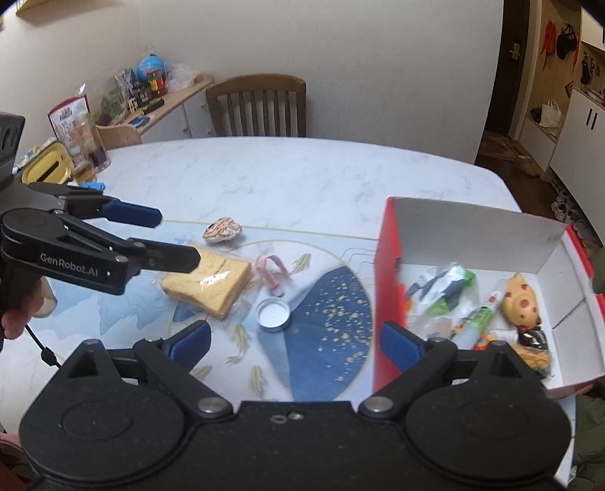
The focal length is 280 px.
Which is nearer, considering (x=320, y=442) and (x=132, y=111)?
(x=320, y=442)

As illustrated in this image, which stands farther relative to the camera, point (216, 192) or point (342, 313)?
point (216, 192)

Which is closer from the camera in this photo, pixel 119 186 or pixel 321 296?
pixel 321 296

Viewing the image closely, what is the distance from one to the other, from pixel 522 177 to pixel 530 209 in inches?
19.40

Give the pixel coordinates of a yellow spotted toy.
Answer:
(519, 304)

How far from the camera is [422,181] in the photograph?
19.25 inches

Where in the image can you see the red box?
(388, 272)

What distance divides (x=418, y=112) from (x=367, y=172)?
85.3 cm

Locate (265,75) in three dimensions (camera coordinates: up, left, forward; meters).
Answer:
(0.776, 0.135, 1.006)

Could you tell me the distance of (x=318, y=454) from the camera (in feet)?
0.135

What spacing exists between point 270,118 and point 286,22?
18.22 inches

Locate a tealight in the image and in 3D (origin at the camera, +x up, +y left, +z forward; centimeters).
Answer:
(273,314), at (-6.5, 2.8, 32.5)

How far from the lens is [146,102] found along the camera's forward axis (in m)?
0.935

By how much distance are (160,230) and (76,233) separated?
35.0cm

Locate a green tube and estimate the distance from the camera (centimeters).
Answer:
[477,319], 24.7 centimeters

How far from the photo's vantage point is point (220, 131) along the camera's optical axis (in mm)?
1215

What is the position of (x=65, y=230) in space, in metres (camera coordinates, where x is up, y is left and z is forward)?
(0.014, 0.116, 0.105)

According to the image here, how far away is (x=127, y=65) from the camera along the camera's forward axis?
0.864 m

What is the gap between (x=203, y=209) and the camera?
46.9cm

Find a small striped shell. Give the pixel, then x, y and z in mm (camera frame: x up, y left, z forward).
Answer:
(222, 229), at (42, 107, 390)

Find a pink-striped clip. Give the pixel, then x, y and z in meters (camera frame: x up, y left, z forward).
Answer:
(269,276), at (-0.021, 0.033, 0.326)

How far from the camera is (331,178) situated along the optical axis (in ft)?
1.654

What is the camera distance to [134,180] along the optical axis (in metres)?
0.572
